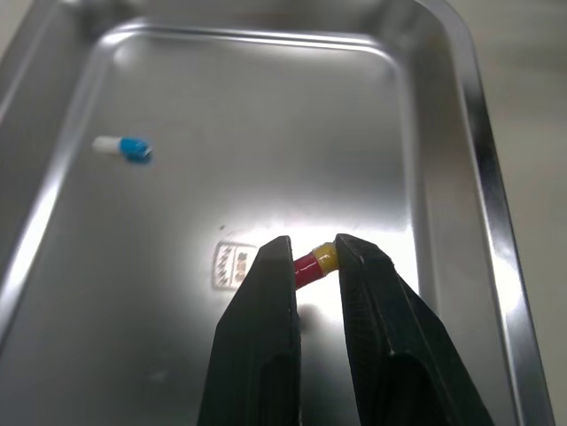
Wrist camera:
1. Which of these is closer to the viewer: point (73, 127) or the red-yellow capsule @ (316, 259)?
The closer one is the red-yellow capsule @ (316, 259).
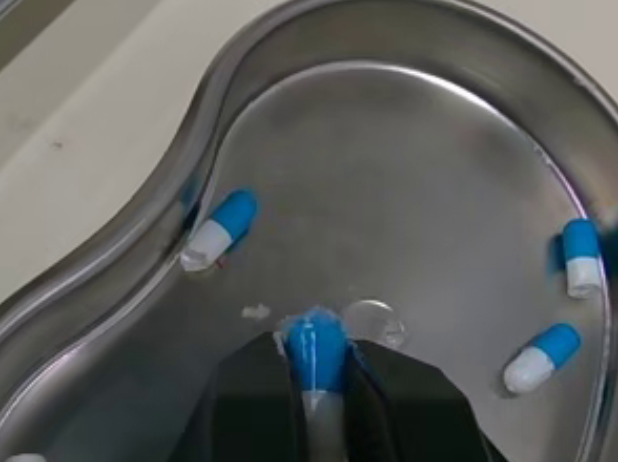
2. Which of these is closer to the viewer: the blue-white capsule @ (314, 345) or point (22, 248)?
The closer one is the blue-white capsule @ (314, 345).
